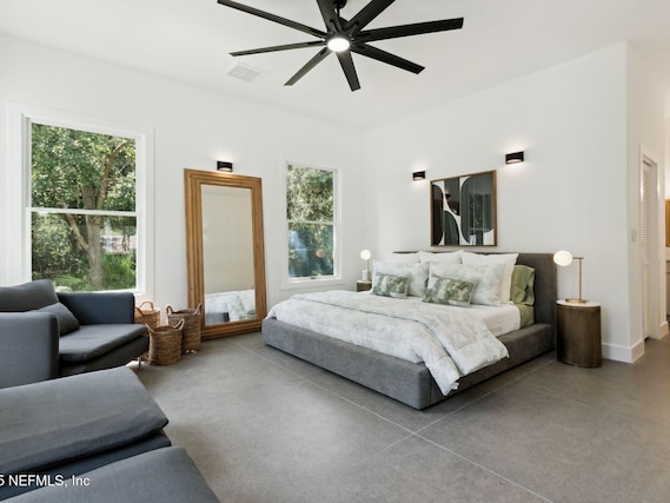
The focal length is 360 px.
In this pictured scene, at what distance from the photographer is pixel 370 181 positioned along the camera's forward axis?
20.3 ft

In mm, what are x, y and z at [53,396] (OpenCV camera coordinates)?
(-1235, 636, 1577)

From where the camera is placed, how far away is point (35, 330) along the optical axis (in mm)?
2186

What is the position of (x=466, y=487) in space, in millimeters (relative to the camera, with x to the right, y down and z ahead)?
(631, 1125, 1697)

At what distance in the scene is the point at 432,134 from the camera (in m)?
5.18

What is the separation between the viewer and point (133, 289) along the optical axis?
4083 mm

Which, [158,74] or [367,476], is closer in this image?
[367,476]

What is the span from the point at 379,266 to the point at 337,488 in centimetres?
312

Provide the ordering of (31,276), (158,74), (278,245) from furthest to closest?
(278,245), (158,74), (31,276)

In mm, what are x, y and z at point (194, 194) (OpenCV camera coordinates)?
(-1732, -699, 4430)

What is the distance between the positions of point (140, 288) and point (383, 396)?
9.90 ft

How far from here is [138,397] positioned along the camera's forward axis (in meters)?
1.60

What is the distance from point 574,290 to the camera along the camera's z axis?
381 cm

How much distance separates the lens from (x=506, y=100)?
433cm

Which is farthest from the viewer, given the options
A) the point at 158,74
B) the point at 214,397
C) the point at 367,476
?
the point at 158,74

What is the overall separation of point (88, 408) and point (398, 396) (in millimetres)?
1868

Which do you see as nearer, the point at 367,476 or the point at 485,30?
the point at 367,476

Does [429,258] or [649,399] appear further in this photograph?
[429,258]

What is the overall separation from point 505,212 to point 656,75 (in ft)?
7.24

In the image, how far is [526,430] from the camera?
2189 mm

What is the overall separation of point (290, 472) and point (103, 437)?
0.94 meters

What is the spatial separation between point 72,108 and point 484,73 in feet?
14.6

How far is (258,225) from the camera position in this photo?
494cm
